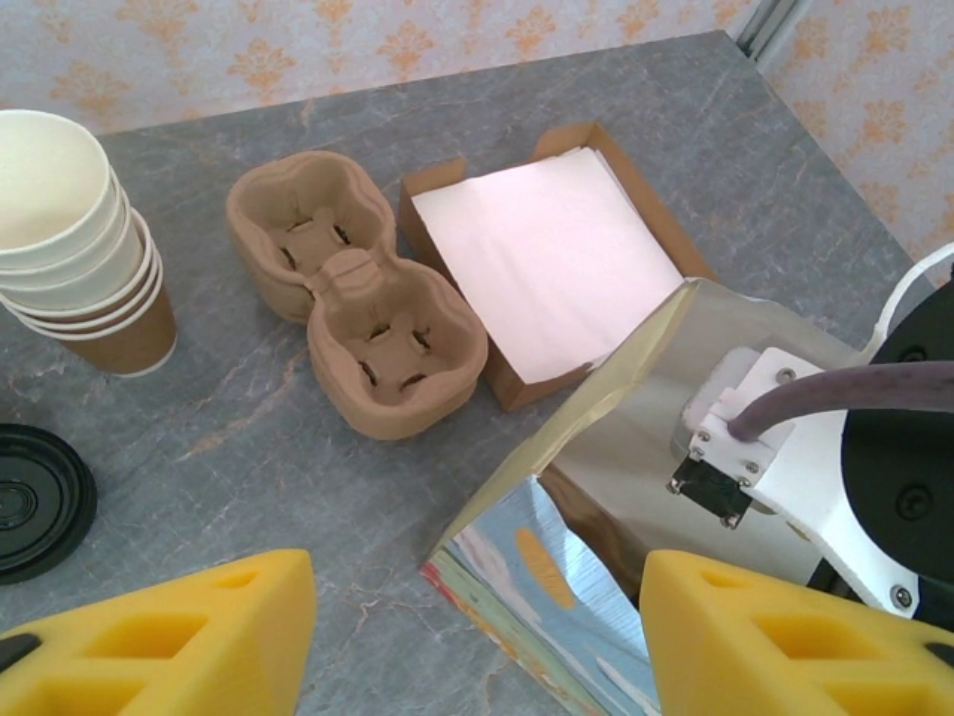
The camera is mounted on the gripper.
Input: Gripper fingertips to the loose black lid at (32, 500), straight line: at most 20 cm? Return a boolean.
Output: false
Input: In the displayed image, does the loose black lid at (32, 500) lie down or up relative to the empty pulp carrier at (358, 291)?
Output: down
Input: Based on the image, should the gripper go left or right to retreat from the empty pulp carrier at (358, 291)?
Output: right
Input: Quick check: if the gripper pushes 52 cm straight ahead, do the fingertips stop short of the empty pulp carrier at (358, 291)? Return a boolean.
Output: false
